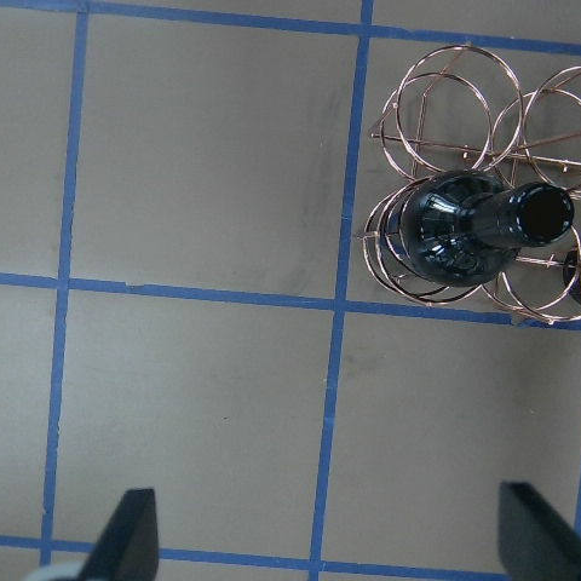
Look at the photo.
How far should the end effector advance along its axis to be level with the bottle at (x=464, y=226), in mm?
About 157 millimeters along the axis.
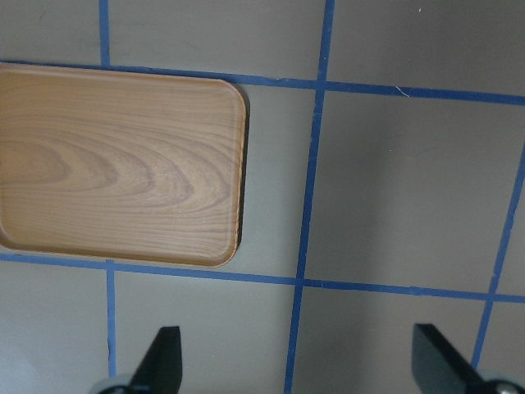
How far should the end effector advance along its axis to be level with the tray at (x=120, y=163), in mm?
About 302 millimeters along the axis.
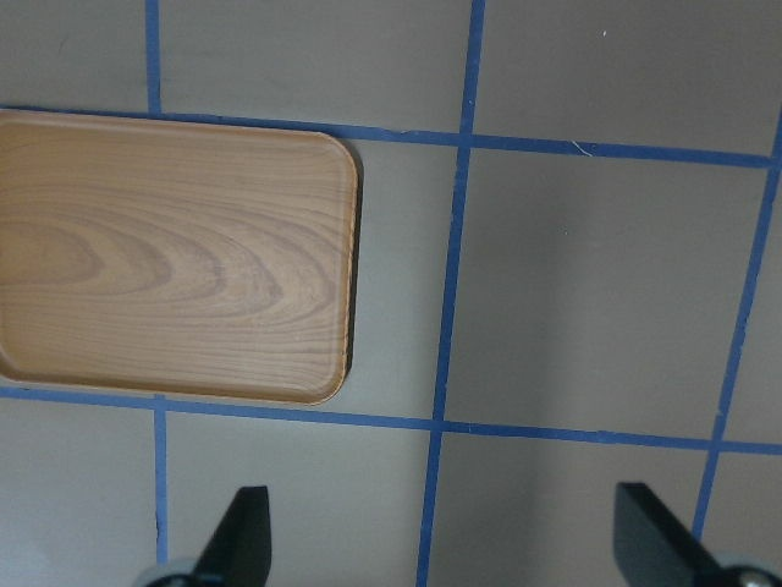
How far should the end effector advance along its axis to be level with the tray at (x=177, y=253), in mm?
About 313 millimeters along the axis.
